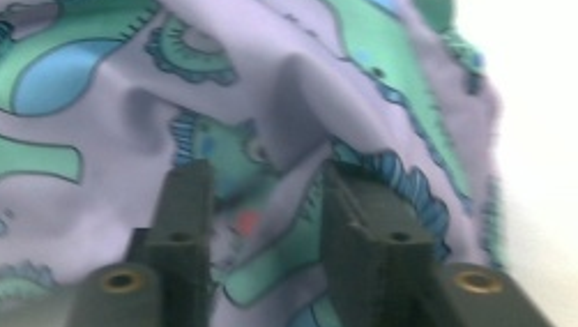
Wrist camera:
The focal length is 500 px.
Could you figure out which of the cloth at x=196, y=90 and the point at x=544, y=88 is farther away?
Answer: The point at x=544, y=88 sits farther back.
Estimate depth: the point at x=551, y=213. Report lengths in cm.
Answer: Looks like 18.7 cm.
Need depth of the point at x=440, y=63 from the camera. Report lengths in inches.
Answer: Roughly 4.3 in.
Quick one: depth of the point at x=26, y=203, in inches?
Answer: Maybe 4.9 in.
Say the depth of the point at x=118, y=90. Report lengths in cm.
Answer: 10.9 cm from the camera.
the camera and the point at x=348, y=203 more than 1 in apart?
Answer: yes
